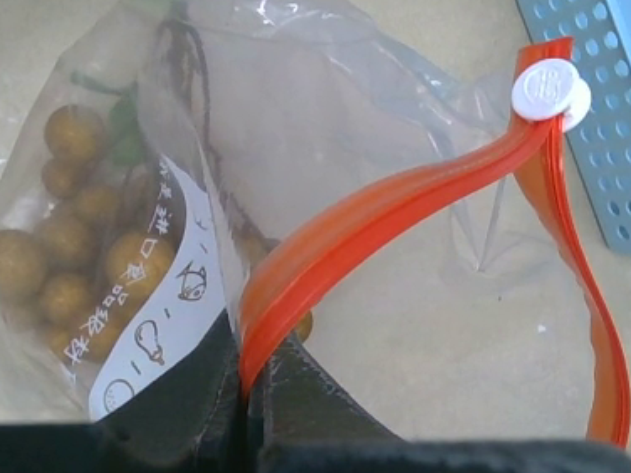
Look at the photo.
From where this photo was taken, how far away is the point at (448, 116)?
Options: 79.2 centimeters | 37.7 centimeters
37.7 centimeters
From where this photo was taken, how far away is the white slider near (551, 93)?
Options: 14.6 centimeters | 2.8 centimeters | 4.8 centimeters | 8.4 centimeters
14.6 centimeters
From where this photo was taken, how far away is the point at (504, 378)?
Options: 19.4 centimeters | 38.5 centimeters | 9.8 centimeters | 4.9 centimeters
38.5 centimeters
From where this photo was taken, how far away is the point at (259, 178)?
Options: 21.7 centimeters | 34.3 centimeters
34.3 centimeters
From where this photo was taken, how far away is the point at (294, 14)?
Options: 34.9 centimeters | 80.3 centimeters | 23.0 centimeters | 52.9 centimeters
34.9 centimeters
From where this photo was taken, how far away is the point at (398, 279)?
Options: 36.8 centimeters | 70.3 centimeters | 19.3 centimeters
36.8 centimeters
